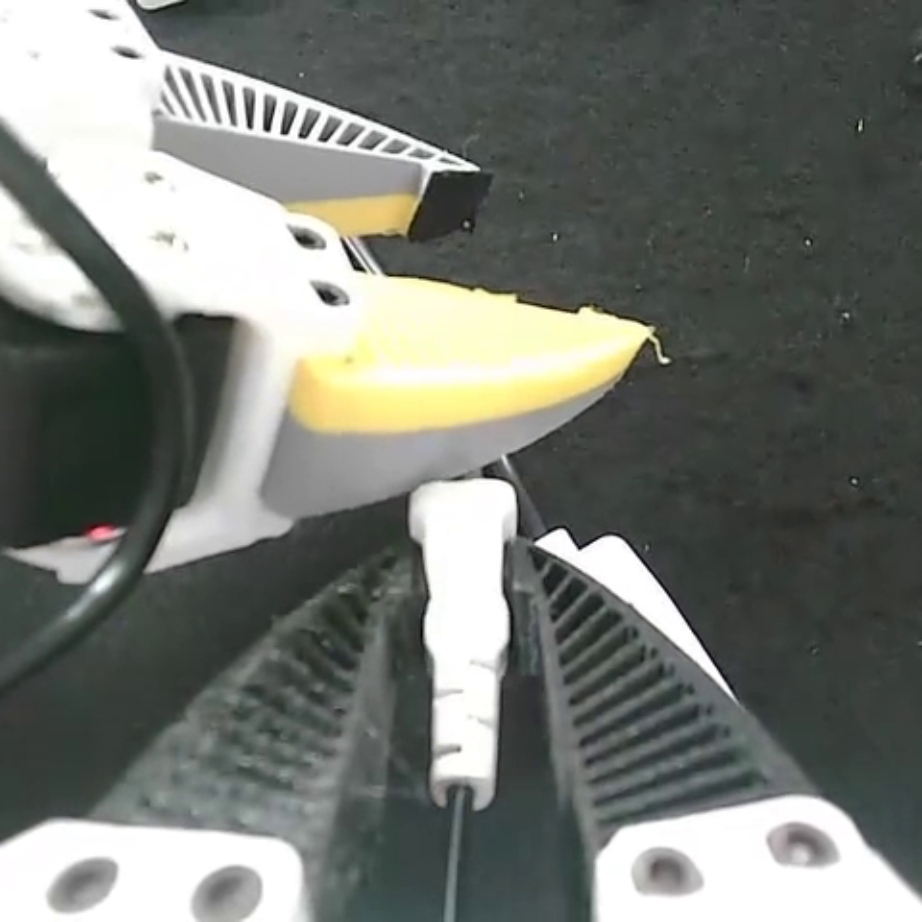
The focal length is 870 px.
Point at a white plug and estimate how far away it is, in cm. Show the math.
Location: (461, 519)
Edges: (463, 481), (463, 784)
Span in the image = 784 - 481 = 303 px
Physical span ≈ 4.2 cm
Distance from the camera = focal length * physical span / span in the image = 870 * 4.2 / 303 = 12.1 cm
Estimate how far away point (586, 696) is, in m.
0.10
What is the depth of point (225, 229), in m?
0.10
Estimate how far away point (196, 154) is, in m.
0.13
